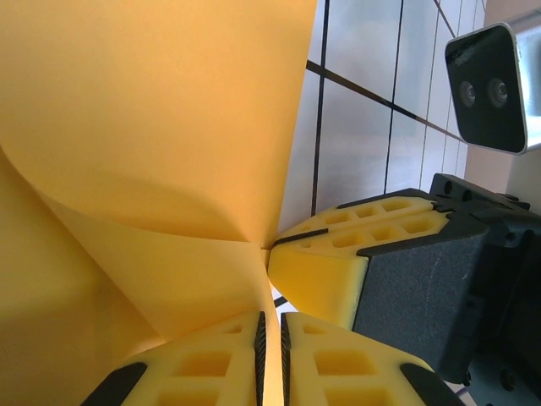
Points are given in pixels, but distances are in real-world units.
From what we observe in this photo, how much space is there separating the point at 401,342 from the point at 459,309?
0.021m

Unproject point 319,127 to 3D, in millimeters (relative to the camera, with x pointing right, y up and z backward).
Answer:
(23, 36, -153)

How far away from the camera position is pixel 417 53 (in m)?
0.259

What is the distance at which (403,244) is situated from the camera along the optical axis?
10.4 cm

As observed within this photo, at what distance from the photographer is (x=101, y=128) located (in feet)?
0.248

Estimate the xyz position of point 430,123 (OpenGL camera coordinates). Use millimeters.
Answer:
(155, 78, -318)

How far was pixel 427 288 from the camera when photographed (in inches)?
4.11

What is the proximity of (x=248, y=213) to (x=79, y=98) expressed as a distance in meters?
0.065

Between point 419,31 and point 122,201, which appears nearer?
point 122,201

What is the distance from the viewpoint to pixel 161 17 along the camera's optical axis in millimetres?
84

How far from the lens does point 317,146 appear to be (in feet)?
0.504

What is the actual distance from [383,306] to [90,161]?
93mm

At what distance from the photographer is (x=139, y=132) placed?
0.083 meters

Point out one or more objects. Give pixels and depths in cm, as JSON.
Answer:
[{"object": "paper", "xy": [161, 127], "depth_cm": 8.8}]

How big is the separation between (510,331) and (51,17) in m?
0.153

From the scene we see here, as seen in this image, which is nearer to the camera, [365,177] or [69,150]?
[69,150]

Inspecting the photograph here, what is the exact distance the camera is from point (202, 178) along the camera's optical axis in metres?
0.101

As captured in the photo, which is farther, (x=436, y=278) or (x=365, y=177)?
(x=365, y=177)
